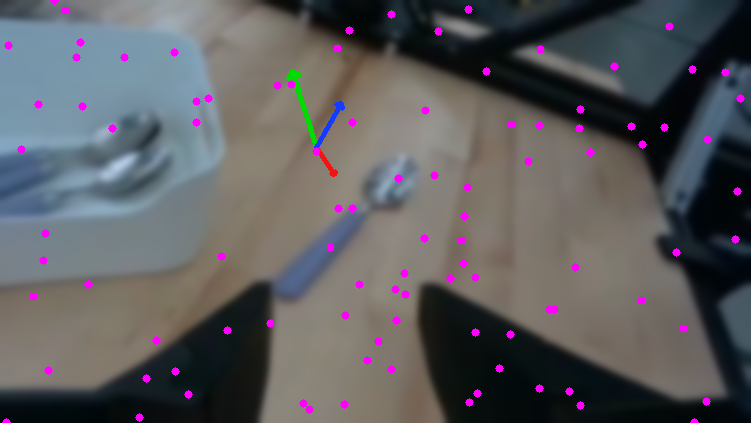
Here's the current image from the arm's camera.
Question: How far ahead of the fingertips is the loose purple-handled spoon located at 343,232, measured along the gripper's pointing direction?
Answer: Approximately 19.8 cm.

